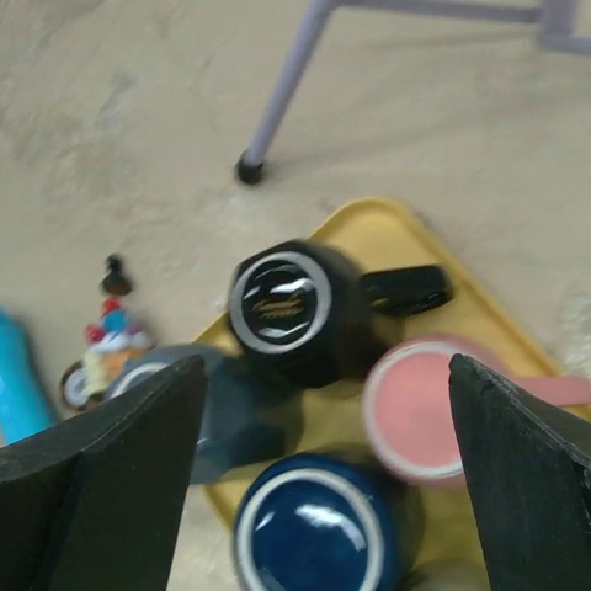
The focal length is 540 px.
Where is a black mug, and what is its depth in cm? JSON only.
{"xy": [317, 313], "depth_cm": 24.2}
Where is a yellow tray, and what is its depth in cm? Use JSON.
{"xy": [371, 228], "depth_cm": 36.2}
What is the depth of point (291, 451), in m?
0.34
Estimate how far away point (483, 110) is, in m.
0.36
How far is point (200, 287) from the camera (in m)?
0.40
